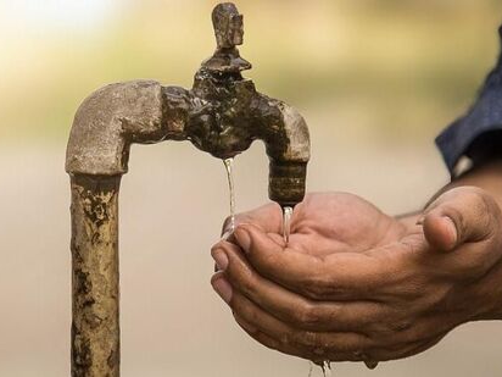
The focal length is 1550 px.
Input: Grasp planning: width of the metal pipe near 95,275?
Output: 0.023m.
